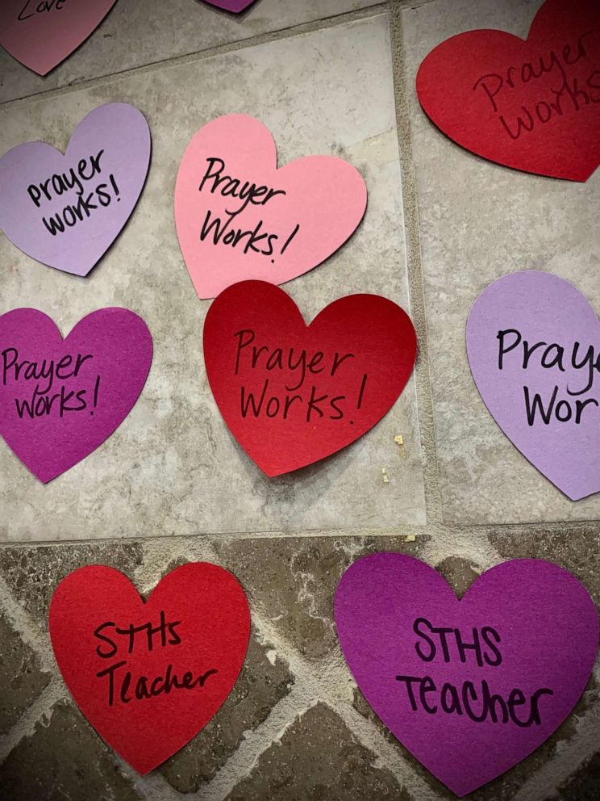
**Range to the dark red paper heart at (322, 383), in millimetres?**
Looks like 364 millimetres.

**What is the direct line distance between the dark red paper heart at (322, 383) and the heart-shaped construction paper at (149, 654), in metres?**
It's about 0.128 metres.

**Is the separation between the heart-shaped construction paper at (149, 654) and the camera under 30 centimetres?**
No.

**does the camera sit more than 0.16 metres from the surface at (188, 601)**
Yes.

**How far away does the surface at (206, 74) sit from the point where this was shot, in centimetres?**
About 39.2 centimetres from the camera.

